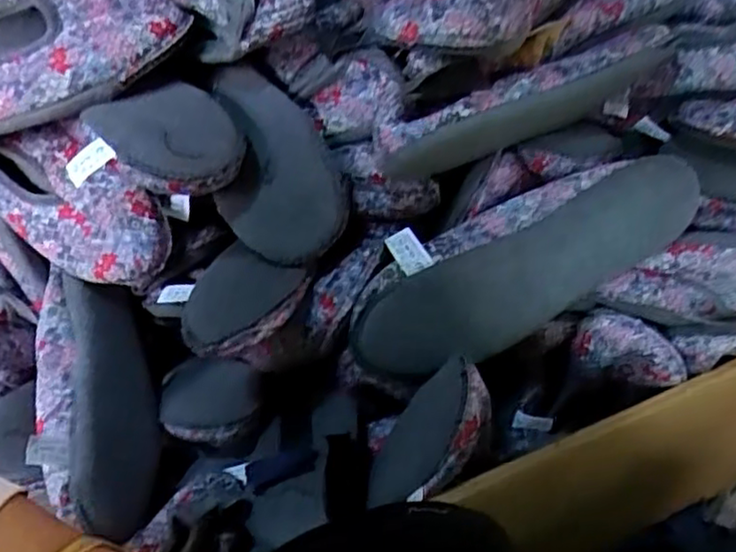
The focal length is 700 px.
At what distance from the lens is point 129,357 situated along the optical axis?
0.611m

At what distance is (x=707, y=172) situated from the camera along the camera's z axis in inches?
20.60

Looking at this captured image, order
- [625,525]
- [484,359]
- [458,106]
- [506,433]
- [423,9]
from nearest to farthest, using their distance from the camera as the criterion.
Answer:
[423,9] < [458,106] < [484,359] < [506,433] < [625,525]

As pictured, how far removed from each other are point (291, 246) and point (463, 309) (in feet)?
0.410

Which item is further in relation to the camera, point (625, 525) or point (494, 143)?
point (625, 525)

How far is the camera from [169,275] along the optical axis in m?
0.561

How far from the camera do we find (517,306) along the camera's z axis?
0.487m

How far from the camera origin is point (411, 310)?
47.7cm

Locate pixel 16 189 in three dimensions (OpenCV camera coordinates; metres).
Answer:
(-0.256, -0.063, 0.508)

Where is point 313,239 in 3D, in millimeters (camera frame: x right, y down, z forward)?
(-37, -25, 471)

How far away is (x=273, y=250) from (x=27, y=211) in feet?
0.632

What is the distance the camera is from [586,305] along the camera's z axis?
55.1 cm

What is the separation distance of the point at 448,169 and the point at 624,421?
0.746 feet

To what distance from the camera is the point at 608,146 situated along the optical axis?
0.544 meters

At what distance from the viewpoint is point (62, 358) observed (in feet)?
1.724

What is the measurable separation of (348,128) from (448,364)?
0.187 m

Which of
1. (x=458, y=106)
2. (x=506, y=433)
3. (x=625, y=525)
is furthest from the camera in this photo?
(x=625, y=525)

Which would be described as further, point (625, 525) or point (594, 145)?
point (625, 525)

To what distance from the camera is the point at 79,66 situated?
1.471 feet

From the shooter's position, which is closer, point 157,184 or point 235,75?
point 157,184

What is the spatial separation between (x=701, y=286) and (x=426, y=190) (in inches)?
8.42

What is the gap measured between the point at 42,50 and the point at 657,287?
45.4 cm

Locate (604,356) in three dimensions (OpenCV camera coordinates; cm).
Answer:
(18.0, 6.1, 53.2)
